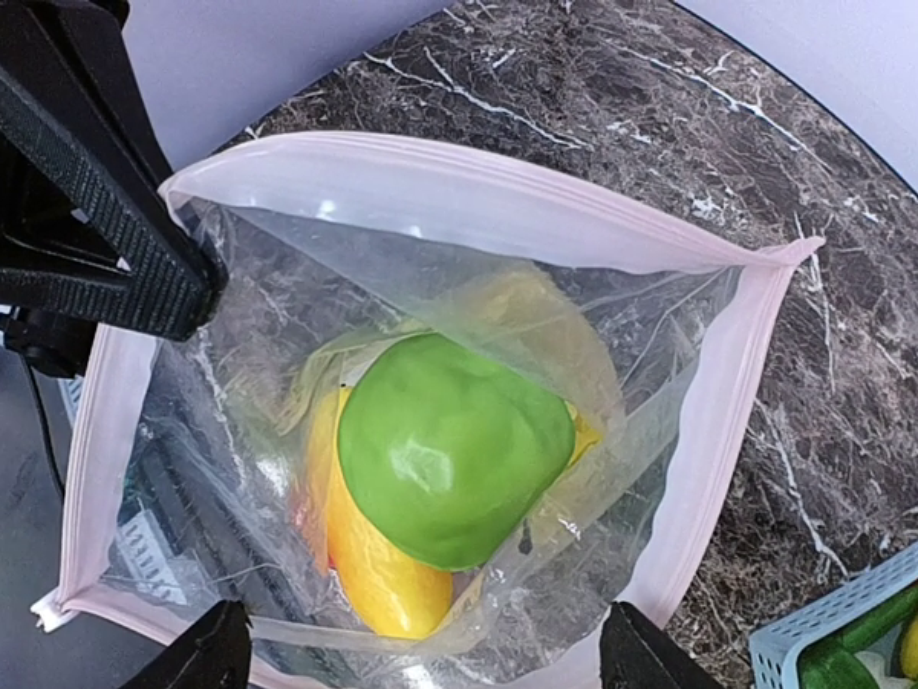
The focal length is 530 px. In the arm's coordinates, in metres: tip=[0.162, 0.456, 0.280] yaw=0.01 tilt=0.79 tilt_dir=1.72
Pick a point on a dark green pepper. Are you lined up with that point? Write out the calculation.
Dark green pepper: at (830, 682)
Where the gripper would land, going straight down: (484, 570)
Offset right in the picture ≈ 0.222 m
Offset up in the picture ≈ -0.095 m
Picture right, in the arm's axes = (cos(yaw), sin(yaw)) = (cos(0.01), sin(0.01)) = (1.000, 0.010)
Picture up, in the arm's axes = (-sin(yaw), cos(yaw)) = (-0.010, 1.000)
Move = offset right × picture right + offset up × picture up = 0.222 × (1.000, 0.010) + (-0.095) × (-0.010, 1.000) = (0.223, -0.093) m
Target = tip + move = (0.162, 0.456) + (0.223, -0.093) = (0.385, 0.363) m
Length of the move = √(0.223² + (-0.093)²) = 0.242 m
Lined up (within 0.02 m)? 0.242 ≥ 0.02, so no
